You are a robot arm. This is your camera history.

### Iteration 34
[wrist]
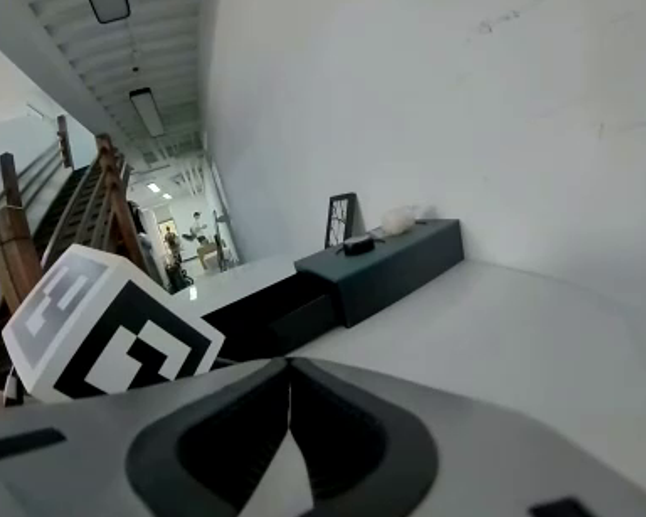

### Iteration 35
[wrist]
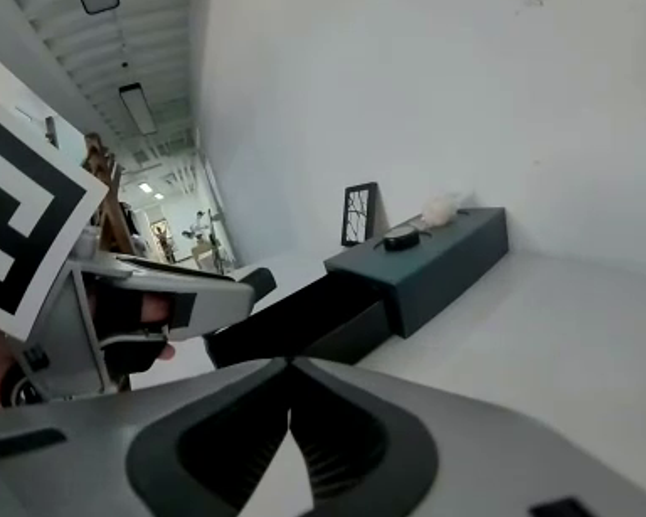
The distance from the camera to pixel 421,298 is 26.8 centimetres.
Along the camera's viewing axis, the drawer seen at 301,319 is 35.2 centimetres out.

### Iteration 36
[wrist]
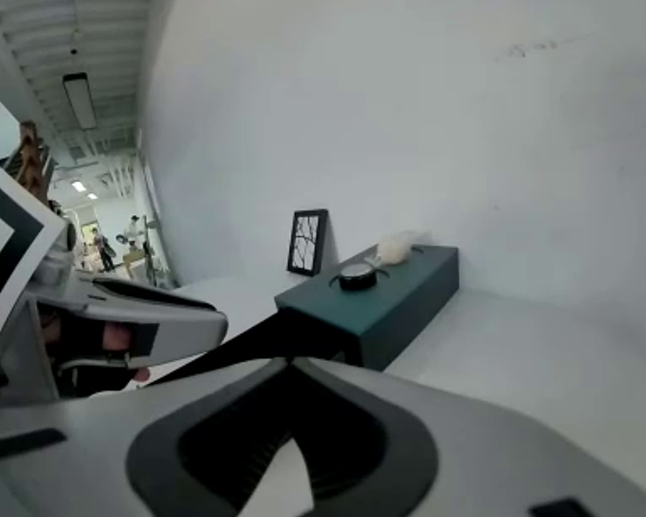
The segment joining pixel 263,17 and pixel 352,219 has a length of 54.8 centimetres.
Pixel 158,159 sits 171.8 centimetres from the camera.
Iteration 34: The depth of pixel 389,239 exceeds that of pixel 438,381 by 18.9 centimetres.
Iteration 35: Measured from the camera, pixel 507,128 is 28.3 centimetres away.
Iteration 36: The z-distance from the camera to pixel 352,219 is 50.7 centimetres.
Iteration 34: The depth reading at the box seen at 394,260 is 33.7 centimetres.
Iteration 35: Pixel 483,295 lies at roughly 28.9 centimetres from the camera.
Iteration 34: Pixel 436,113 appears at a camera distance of 34.2 centimetres.
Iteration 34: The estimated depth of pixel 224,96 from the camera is 135.7 centimetres.
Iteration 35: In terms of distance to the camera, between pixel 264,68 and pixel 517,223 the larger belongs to pixel 264,68.
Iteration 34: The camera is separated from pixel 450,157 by 35.8 centimetres.
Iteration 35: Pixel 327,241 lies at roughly 87.7 centimetres from the camera.
